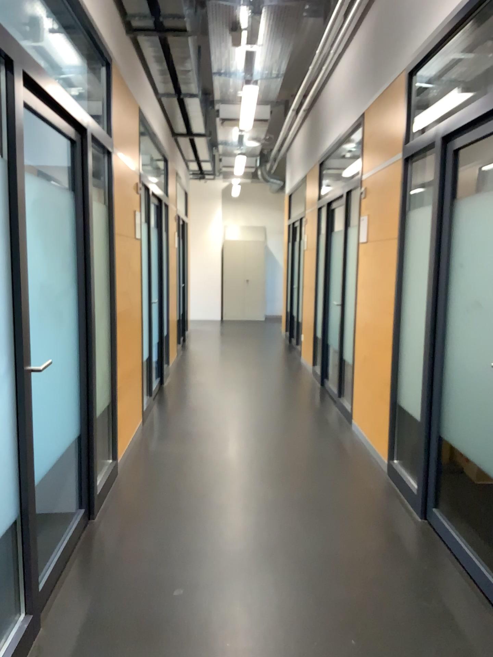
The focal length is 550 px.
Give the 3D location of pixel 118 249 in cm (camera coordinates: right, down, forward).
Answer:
(-84, -50, 356)

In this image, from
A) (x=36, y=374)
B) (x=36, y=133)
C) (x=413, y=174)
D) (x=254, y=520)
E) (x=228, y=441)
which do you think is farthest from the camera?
(x=228, y=441)

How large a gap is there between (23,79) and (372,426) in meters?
3.15

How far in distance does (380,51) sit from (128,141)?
195 cm

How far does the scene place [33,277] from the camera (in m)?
2.12

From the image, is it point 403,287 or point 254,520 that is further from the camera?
point 403,287

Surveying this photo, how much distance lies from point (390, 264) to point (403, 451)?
128 cm

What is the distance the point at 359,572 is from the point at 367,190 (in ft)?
8.66

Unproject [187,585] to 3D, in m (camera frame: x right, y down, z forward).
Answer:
(-0.26, 1.13, 2.39)

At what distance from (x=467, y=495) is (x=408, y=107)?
2.48 m

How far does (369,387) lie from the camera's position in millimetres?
4105

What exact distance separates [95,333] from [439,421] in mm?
2018

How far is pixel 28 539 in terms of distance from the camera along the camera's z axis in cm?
200

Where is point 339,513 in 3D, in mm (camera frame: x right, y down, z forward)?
(516, 1054, 3102)

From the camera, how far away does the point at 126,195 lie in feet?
12.0

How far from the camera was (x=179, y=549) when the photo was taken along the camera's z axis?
2.69 meters

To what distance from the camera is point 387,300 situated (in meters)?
3.85

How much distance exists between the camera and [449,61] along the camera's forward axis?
148 inches

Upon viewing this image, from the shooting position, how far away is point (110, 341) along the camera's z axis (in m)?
3.52

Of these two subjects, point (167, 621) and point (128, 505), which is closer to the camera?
point (167, 621)

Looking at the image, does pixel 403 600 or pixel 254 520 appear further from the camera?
pixel 254 520

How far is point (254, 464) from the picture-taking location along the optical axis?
12.5 feet

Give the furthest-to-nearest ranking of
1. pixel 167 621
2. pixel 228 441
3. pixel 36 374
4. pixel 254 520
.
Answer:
pixel 228 441
pixel 254 520
pixel 36 374
pixel 167 621
